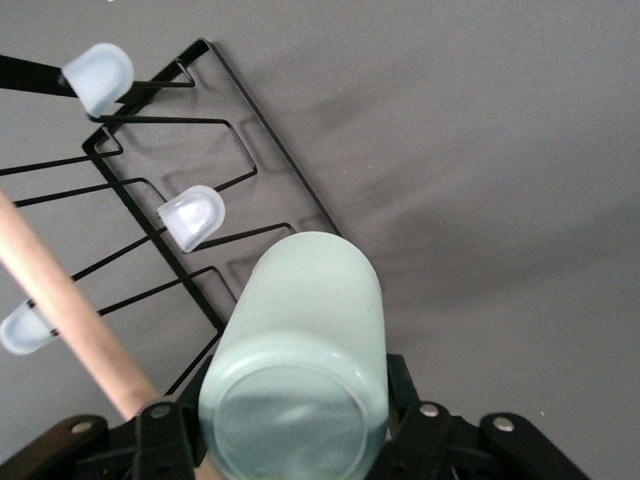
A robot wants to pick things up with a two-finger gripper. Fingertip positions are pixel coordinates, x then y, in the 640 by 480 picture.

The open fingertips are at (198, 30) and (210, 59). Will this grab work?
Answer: Yes

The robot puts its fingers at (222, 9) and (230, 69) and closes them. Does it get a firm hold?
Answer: No

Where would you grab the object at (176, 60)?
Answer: [[178, 21], [206, 75]]

